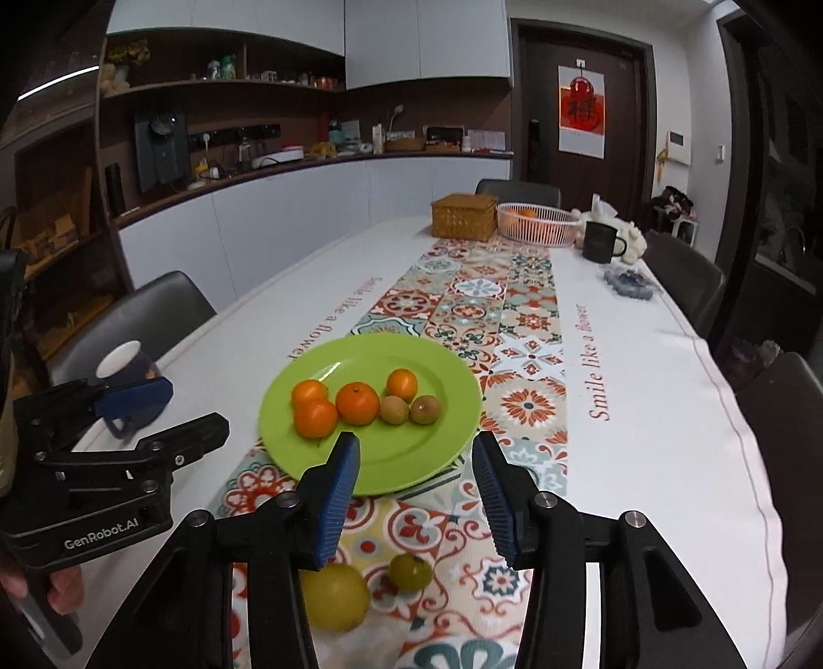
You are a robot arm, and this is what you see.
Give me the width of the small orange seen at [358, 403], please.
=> The small orange seen at [358, 403] has a width of 3.9 centimeters.
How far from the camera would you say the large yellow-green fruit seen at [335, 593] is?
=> Measured from the camera, the large yellow-green fruit seen at [335, 593] is 13.7 centimeters away.
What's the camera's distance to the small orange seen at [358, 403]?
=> The distance between the lens and the small orange seen at [358, 403] is 27.9 centimeters.
